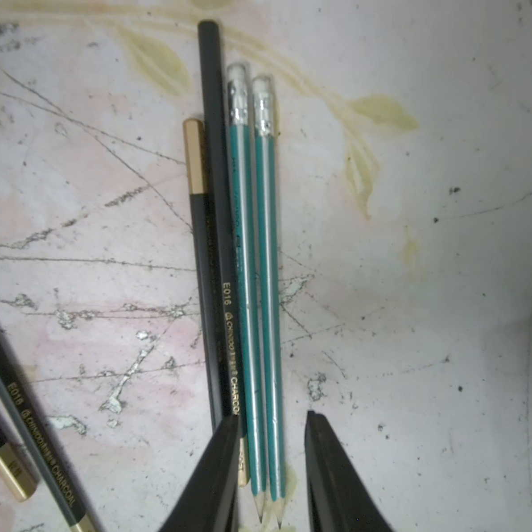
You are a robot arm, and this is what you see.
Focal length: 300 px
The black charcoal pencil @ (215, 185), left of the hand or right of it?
left
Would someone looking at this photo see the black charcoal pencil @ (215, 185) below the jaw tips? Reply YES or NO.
NO
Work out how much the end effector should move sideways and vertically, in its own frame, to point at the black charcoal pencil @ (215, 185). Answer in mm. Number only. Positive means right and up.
[-21, 61]
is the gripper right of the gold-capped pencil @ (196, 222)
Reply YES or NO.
YES
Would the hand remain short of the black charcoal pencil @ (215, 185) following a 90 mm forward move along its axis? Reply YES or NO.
NO
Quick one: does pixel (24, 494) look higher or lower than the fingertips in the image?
lower
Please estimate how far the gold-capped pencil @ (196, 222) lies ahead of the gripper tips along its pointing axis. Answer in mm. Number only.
46
